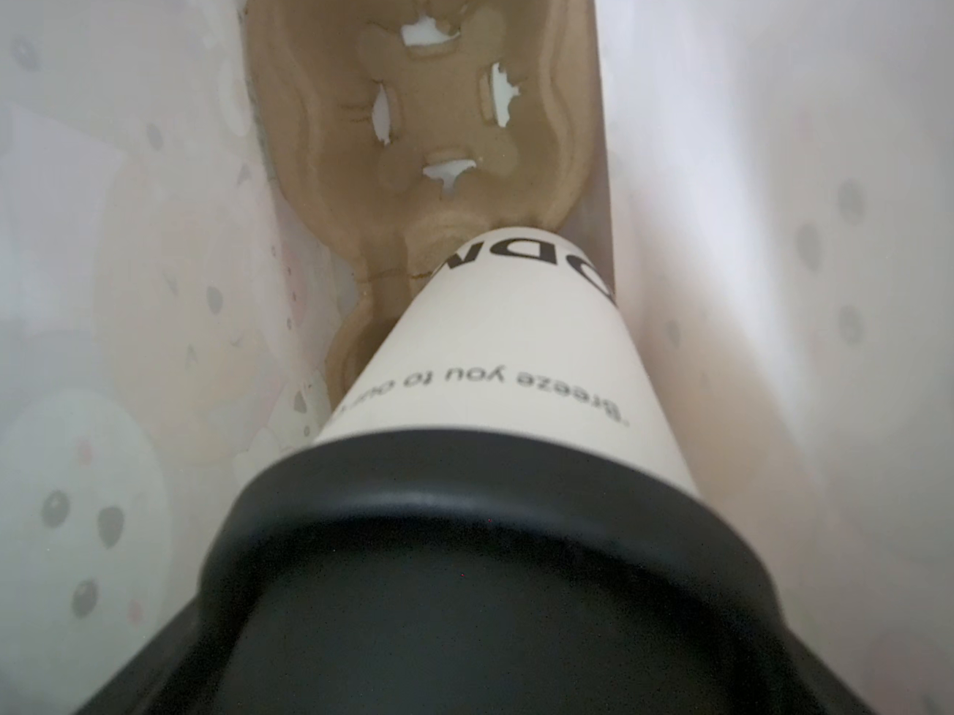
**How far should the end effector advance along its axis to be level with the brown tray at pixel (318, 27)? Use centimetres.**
~13.1 centimetres.

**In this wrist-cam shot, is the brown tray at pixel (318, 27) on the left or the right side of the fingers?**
Left.

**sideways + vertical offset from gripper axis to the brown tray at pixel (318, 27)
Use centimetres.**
Left 5.7 centimetres, then up 9.0 centimetres.

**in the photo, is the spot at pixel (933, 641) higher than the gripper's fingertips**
No.

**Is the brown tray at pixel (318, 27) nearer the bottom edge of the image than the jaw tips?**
No.

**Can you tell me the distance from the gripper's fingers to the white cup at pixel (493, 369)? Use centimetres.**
~4.3 centimetres.

